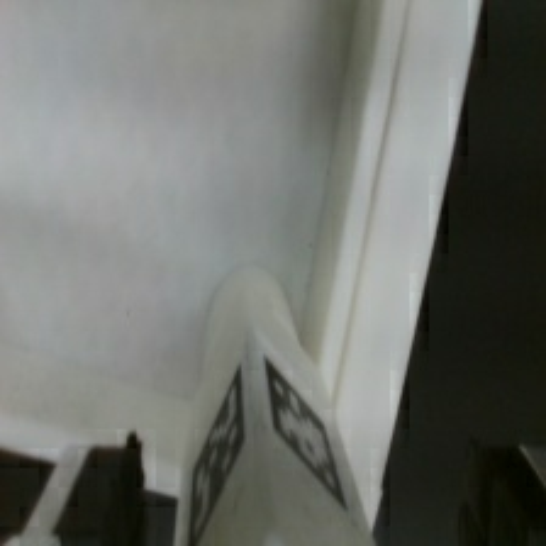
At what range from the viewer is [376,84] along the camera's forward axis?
0.113 metres

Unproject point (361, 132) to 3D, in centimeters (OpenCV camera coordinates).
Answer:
(2.6, -2.3, 11.8)

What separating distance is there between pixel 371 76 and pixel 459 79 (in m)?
0.025

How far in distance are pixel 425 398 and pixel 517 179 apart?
6.1 centimetres

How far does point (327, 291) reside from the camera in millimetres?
126

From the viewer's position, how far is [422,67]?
4.37 inches

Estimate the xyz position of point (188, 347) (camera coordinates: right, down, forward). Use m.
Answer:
(-0.033, 0.017, 0.145)

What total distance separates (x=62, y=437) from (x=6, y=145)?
2.23 inches

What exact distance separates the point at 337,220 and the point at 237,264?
1.50 inches

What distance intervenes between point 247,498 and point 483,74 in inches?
5.02

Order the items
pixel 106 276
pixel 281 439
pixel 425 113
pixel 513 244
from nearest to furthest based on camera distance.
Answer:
1. pixel 281 439
2. pixel 425 113
3. pixel 106 276
4. pixel 513 244

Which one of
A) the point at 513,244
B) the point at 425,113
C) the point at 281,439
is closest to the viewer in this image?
the point at 281,439

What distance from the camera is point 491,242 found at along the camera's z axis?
0.155 m

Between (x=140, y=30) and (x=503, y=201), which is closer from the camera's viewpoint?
(x=140, y=30)

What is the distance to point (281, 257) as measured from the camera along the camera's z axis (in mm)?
143

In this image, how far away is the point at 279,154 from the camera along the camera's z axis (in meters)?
0.136

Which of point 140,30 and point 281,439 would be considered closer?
point 281,439

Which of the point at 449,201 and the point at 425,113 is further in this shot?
the point at 449,201

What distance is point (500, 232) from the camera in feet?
0.508

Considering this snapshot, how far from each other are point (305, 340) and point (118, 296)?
0.068m

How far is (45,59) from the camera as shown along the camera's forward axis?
12.1cm

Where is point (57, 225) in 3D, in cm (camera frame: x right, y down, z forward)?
(-7.4, -0.8, 13.1)

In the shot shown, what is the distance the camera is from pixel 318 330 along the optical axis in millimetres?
128
